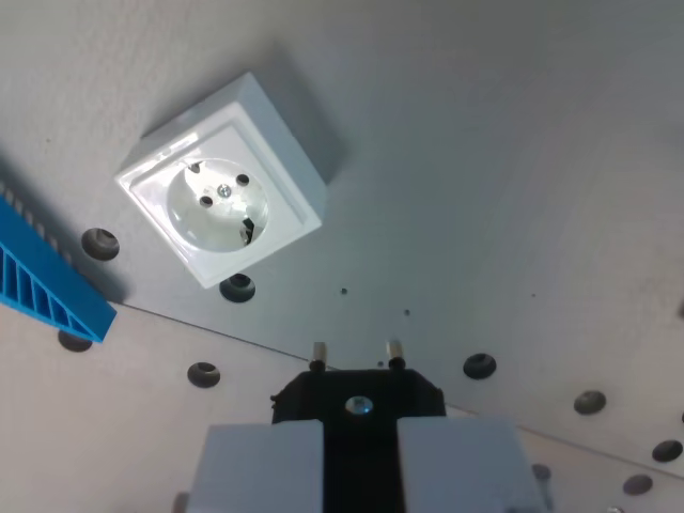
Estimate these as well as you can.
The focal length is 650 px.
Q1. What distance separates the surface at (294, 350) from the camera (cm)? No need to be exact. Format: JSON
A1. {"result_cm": 35}

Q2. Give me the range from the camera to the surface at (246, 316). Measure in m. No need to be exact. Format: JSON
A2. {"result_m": 0.34}

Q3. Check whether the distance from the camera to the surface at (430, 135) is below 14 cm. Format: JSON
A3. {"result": false}

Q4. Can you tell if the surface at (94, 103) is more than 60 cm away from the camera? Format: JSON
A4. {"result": false}

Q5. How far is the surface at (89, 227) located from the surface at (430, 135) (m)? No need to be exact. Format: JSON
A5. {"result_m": 0.16}

